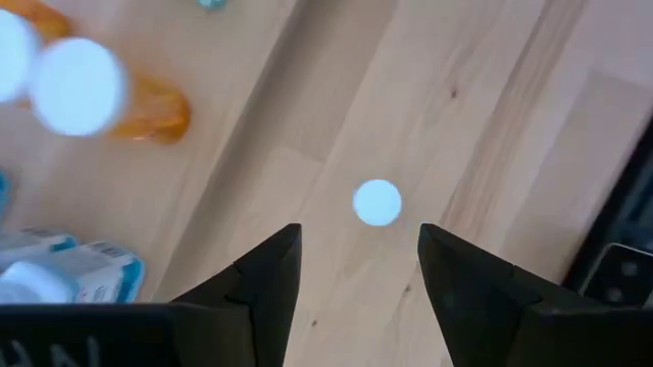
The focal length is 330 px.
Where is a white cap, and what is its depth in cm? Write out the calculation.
Location: (78, 83)
Endpoints: (29, 87), (128, 87)
Apparent size = 128 − 29 = 99 px
True size ≈ 4.7 cm
Depth = focal length × true size ÷ apparent size = 330 × 4.7 ÷ 99 = 15.7 cm
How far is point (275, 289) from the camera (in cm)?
7.6
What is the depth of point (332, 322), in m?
0.249
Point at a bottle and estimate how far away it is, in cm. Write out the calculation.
Location: (94, 100)
Endpoints: (106, 133), (113, 52)
Apparent size = √((113 − 106)² + (133 − 52)²) = 81 px
True size ≈ 3.7 cm
Depth = focal length × true size ÷ apparent size = 330 × 3.7 ÷ 81 = 15.1 cm
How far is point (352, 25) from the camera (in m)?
0.244
